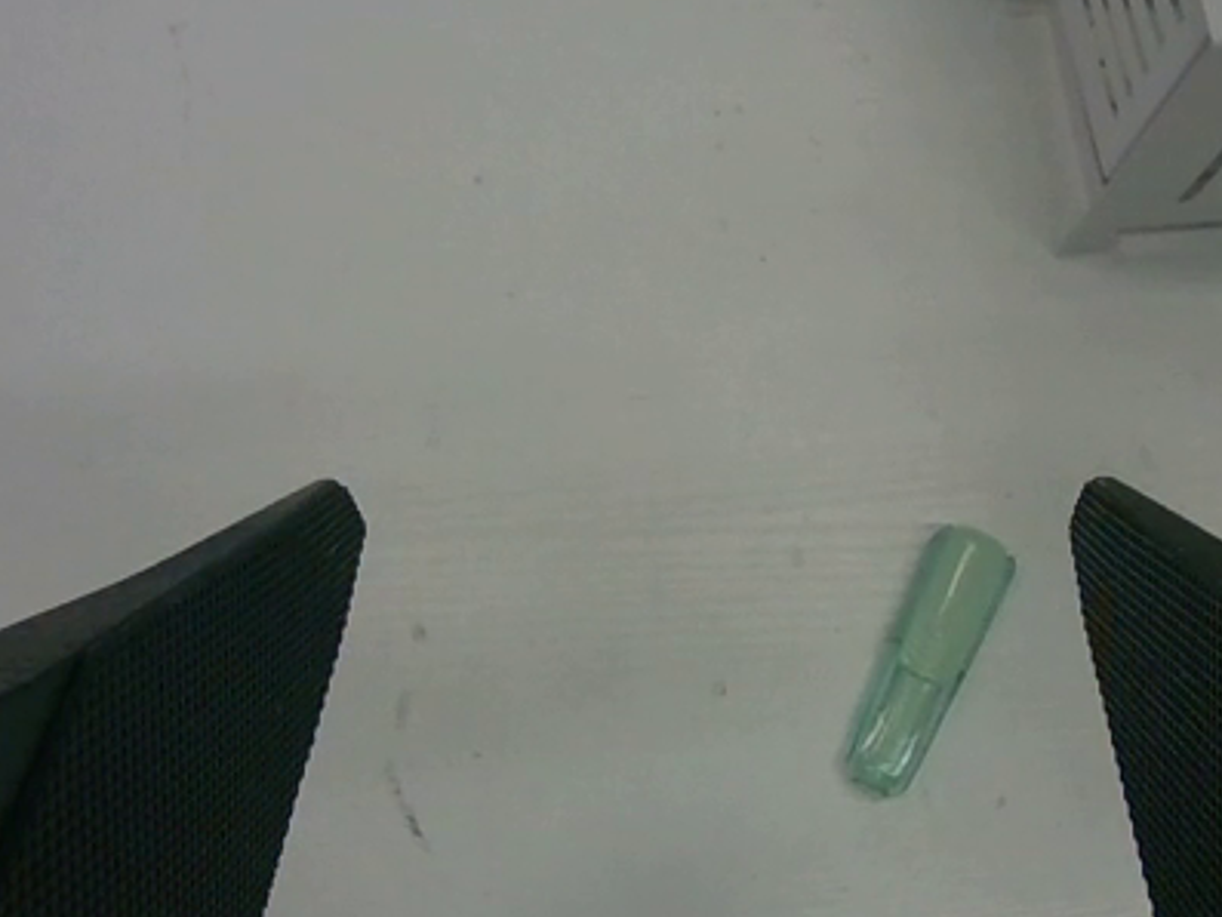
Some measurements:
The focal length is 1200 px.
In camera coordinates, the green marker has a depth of 36.2 centimetres.
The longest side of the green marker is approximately 8.4 centimetres.
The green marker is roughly 2.4 centimetres across.
